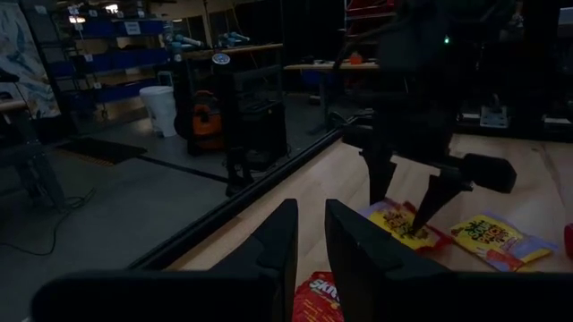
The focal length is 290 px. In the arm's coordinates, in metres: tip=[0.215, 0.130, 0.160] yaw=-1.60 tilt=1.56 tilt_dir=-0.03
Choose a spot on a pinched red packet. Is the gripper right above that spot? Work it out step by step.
Pinched red packet: at (317, 302)
Where the gripper would land: below the picture
Gap right in the picture ≈ 0.005 m
Gap up in the picture ≈ 0.105 m
Picture right, in the arm's axes = (cos(yaw), sin(yaw)) = (cos(-1.60), sin(-1.60)) = (-0.029, -1.000)
Picture up, in the arm's axes = (-sin(yaw), cos(yaw)) = (1.000, -0.029)
Move = gap right · picture right + gap up · picture up = 0.005 · (-0.029, -1.000) + 0.105 · (1.000, -0.029) = (0.105, -0.008) m
New position = tip + move = (0.215, 0.130) + (0.105, -0.008) = (0.320, 0.122) m
Length of the move = √(0.105² + (-0.008)²) = 0.105 m
Lined up (within 0.02 m)? 0.105 ≥ 0.02, so no
